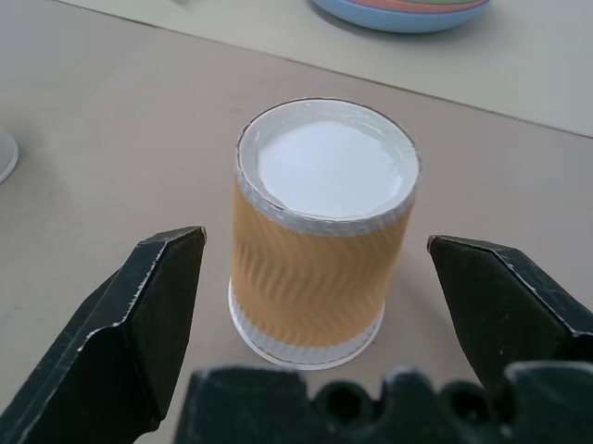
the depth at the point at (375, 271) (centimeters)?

Around 12.3 centimeters.

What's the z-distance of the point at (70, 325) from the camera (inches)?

Around 2.3 inches.

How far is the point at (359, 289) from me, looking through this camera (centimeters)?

Around 12.5 centimeters.

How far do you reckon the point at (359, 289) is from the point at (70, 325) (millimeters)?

Around 89 millimeters.

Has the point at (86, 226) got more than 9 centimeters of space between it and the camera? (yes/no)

Yes.

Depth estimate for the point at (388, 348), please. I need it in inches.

Around 5.9 inches.

